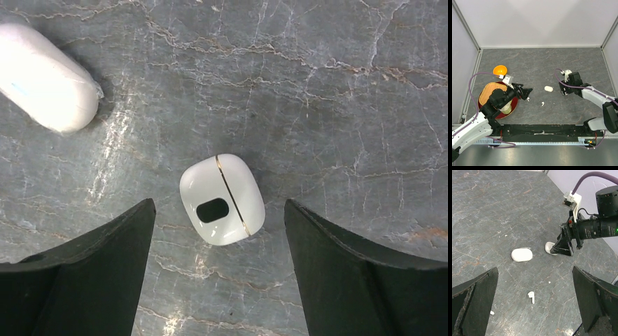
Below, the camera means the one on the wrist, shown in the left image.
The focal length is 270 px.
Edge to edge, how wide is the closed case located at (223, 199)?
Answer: The closed case located at (223, 199): about 4.3 cm.
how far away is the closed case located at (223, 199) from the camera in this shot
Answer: Looks like 15.5 cm.
